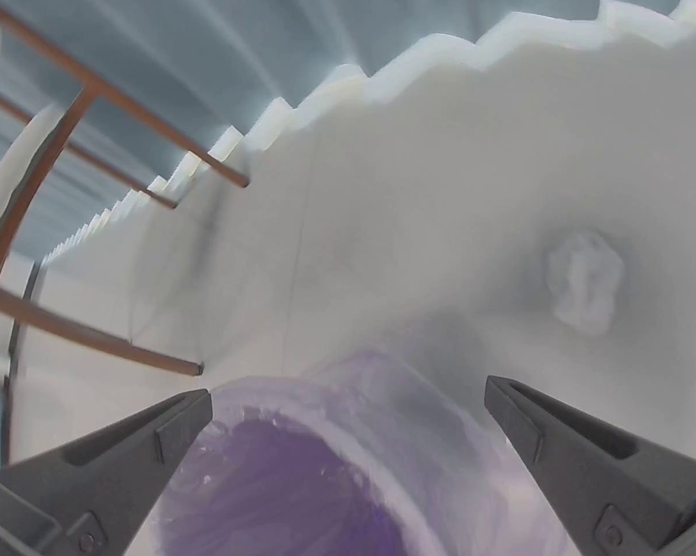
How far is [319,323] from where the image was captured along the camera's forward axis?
432mm

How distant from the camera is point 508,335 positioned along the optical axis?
12.37 inches

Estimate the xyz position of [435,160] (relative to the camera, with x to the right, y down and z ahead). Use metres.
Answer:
(0.136, -0.181, 0.429)

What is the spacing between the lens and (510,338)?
0.313 meters

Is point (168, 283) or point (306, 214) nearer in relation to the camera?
point (306, 214)

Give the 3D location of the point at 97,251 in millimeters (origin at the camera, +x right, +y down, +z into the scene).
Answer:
(-1170, -95, 1141)

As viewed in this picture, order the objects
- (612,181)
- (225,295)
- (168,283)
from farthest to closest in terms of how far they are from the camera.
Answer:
(168,283)
(225,295)
(612,181)

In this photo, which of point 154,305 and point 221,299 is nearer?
point 221,299

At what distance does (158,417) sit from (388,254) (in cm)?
37.5

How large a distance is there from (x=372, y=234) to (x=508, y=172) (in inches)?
8.53

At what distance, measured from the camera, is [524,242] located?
0.332 m

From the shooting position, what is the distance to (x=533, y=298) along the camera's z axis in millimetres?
311

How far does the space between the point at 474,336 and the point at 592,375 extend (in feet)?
0.461

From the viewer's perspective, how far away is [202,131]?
2.341 ft

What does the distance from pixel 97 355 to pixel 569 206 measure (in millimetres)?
1284

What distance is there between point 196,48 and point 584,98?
744mm

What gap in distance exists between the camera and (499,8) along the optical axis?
38.5 centimetres

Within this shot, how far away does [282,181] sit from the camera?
1.943ft

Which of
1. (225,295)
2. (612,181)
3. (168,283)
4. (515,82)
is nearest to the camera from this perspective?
(612,181)

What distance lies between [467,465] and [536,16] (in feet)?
2.475

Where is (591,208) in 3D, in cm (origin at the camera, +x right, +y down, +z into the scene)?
(30.2, -7.9, 29.8)

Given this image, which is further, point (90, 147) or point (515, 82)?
point (90, 147)

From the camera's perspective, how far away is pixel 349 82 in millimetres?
579
